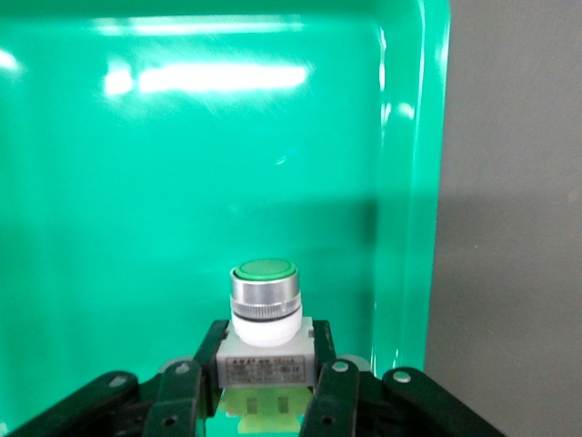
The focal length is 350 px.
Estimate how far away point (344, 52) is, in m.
0.19
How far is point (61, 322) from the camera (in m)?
0.23
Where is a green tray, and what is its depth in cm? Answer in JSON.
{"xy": [186, 140], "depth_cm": 20.2}
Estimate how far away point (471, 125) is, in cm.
19.9
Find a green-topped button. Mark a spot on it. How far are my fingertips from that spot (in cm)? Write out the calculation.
Where the fingertips would meet: pixel (271, 355), depth ≈ 16.4 cm
Green-topped button: pixel (259, 269), depth ≈ 14.8 cm
Forward = object depth − fingertip depth = 14.8 − 16.4 = -1.6 cm
Right of the fingertips ≈ -0.4 cm
Down from the fingertips ≈ -4.3 cm
Distance = √(forward² + right² + down²) = √((-1.6)² + (-0.4)² + (-4.3)²) = 4.6 cm
